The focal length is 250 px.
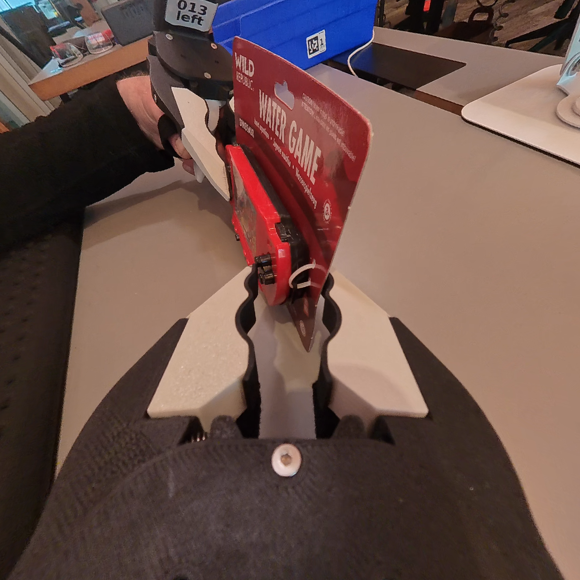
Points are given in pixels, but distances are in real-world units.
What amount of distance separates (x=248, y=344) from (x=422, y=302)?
154 mm

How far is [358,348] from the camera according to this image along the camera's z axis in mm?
80

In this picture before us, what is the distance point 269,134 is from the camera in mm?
159

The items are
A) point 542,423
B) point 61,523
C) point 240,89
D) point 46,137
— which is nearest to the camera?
point 61,523

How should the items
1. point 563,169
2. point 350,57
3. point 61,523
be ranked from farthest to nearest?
1. point 350,57
2. point 563,169
3. point 61,523

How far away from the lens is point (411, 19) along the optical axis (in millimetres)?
2040

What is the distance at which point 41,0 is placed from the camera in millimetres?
3417

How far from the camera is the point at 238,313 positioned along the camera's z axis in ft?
0.31

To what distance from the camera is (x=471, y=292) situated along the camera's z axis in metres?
0.18

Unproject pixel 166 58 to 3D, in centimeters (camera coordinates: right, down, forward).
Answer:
(-10.5, -19.6, 20.8)

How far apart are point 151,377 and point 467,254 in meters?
0.23

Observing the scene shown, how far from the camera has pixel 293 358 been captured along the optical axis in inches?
7.21

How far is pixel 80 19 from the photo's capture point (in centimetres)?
178.0

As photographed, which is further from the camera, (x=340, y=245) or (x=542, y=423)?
(x=340, y=245)

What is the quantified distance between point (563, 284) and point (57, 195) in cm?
49.7

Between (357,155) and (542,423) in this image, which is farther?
(542,423)

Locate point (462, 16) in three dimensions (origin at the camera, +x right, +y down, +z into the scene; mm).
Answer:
(1585, -2522, 2269)

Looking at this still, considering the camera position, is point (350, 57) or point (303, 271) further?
point (350, 57)

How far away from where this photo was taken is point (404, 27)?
227.2cm

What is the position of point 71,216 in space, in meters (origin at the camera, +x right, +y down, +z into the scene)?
(-0.304, -0.102, 0.342)

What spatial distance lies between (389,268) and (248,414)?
15.8cm

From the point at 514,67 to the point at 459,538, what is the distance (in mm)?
538

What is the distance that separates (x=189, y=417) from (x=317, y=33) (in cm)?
65.8
